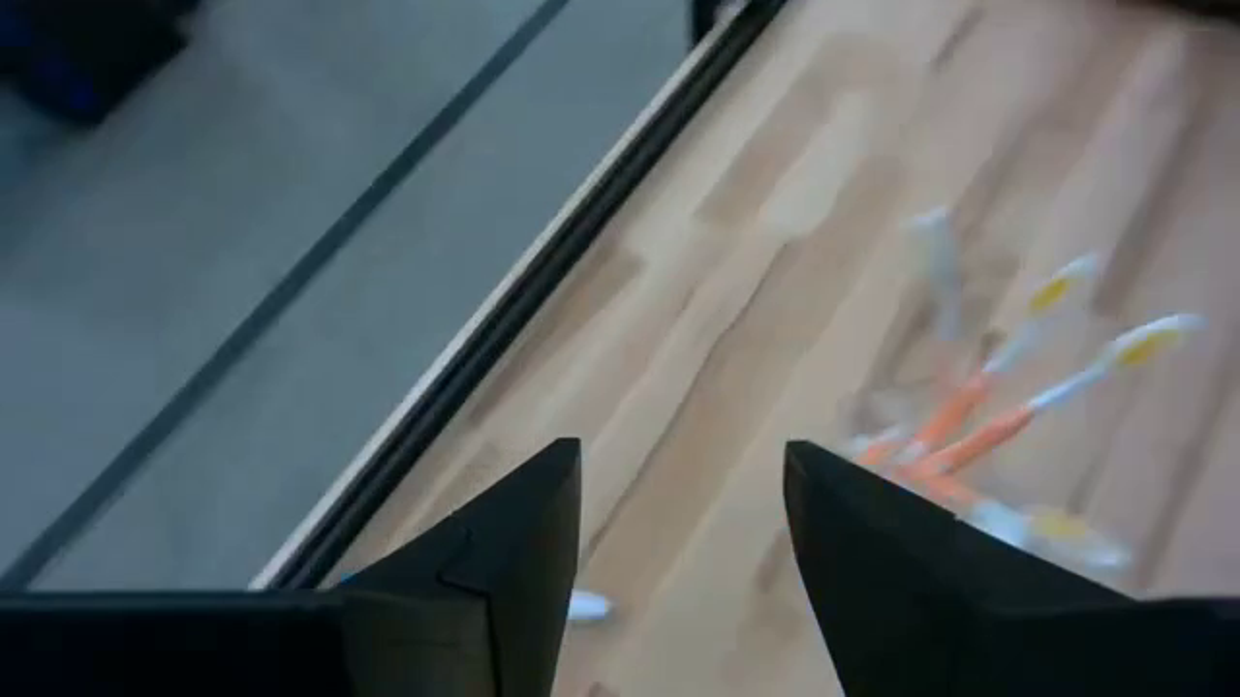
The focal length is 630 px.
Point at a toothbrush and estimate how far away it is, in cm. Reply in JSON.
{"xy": [954, 457], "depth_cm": 38.0}
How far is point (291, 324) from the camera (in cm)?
161.1
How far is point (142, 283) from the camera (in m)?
1.758
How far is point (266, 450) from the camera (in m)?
1.466
